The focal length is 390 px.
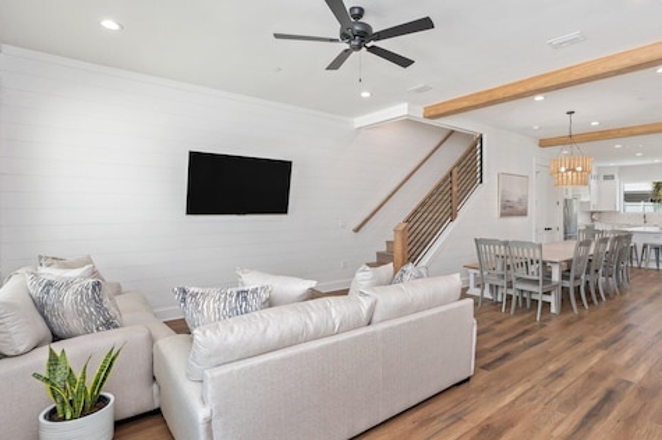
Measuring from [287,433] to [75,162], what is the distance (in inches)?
145

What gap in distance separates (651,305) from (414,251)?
3408mm

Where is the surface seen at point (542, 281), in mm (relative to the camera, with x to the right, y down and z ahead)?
(2669, 771, 4638)

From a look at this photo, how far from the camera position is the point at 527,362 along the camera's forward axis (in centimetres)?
336

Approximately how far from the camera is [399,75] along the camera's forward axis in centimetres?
420

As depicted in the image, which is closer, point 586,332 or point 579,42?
point 579,42

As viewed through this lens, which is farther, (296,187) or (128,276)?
(296,187)

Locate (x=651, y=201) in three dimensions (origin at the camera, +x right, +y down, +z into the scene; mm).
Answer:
(10176, -593, 11170)

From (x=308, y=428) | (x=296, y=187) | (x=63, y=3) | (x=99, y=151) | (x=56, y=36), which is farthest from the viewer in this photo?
(x=296, y=187)

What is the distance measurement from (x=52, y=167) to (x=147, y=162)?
845 millimetres

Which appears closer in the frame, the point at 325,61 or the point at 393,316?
the point at 393,316

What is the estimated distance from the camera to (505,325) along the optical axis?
436 centimetres

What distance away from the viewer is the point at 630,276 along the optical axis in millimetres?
6960

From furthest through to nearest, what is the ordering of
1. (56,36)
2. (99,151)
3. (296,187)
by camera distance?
(296,187) → (99,151) → (56,36)

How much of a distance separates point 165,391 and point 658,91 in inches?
236

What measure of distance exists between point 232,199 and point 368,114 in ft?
8.03

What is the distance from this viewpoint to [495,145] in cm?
702

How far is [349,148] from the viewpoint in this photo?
6.27 metres

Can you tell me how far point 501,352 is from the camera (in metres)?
3.60

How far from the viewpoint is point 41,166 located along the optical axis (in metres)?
4.19

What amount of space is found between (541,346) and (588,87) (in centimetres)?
315

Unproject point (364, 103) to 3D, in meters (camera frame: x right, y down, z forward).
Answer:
(0.50, -1.65, 5.37)

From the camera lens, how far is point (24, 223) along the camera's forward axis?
4.16 m
